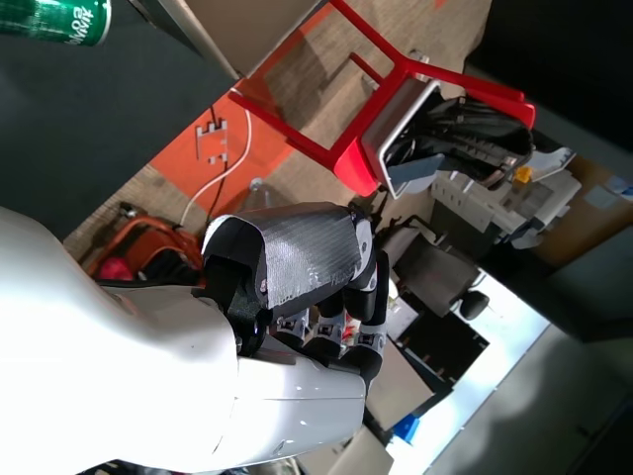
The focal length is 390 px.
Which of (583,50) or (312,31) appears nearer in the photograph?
(312,31)

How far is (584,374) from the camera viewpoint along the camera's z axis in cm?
431.6

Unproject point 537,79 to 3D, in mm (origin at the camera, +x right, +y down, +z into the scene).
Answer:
(1394, -1017, 2462)

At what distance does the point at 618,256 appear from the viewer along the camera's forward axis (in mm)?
3427

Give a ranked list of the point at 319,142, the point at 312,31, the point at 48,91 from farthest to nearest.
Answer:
the point at 319,142
the point at 312,31
the point at 48,91

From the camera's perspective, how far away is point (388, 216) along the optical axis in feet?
10.882

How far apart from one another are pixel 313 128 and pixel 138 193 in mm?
817

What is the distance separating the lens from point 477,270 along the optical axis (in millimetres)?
2741

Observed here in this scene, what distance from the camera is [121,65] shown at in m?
0.284

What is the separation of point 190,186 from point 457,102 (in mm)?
950

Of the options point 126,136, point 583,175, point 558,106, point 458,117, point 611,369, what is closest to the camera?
point 126,136

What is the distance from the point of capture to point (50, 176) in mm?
299

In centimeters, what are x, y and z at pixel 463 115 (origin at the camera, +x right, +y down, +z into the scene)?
(40.8, -35.0, 109.7)

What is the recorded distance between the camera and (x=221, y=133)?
54.38 inches

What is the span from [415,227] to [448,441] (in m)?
3.227

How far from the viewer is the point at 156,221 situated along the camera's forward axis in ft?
4.458

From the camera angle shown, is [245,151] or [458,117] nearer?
[458,117]

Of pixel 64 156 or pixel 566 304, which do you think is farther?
pixel 566 304

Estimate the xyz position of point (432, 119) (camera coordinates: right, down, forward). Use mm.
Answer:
(331, -349, 1130)

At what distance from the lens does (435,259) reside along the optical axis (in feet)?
9.317

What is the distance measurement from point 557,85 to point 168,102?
2771 millimetres

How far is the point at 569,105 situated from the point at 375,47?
1429 millimetres

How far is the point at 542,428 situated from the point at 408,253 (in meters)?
3.114
